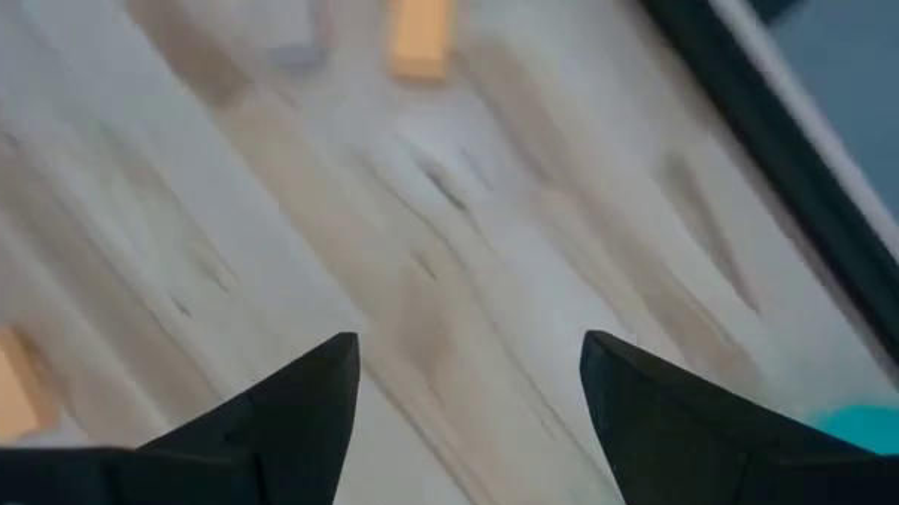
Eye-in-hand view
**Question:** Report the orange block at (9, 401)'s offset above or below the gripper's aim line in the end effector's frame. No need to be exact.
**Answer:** It's 0.11 meters down in the gripper's frame.

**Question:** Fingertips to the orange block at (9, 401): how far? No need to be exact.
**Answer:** I estimate 0.30 meters.

